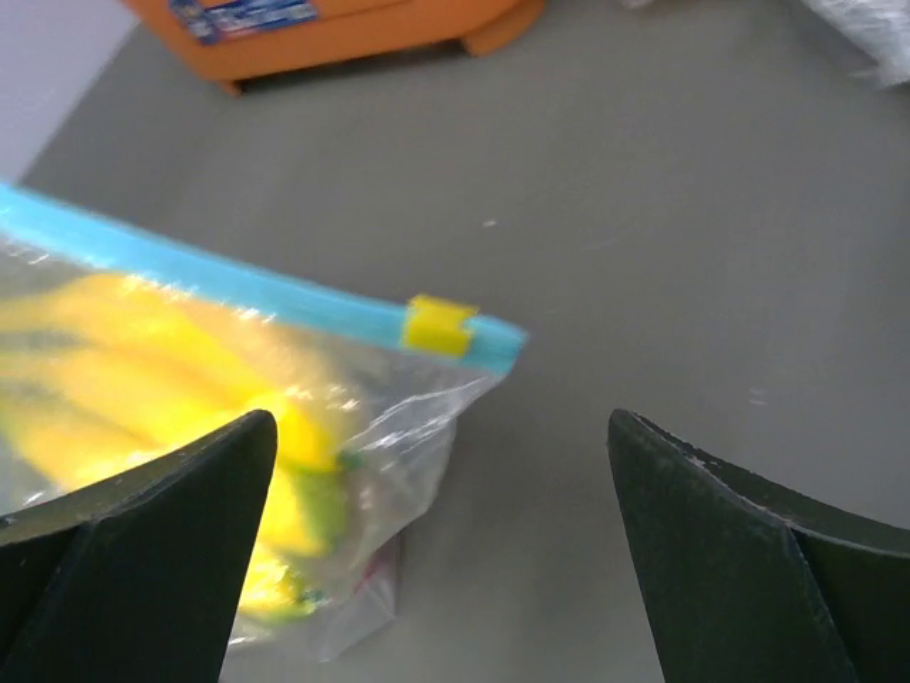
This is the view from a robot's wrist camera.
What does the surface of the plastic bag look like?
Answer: It is clear and crinkled, with shiny highlights where it catches the light.
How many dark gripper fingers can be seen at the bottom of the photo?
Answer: Two gripper fingers.
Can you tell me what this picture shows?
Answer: A gripper's two dark fingers reach over a gray surface toward a clear zip bag holding yellow, banana-like items with green tips, with part of an orange object behind it.
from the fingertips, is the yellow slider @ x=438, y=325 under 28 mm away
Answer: Nope
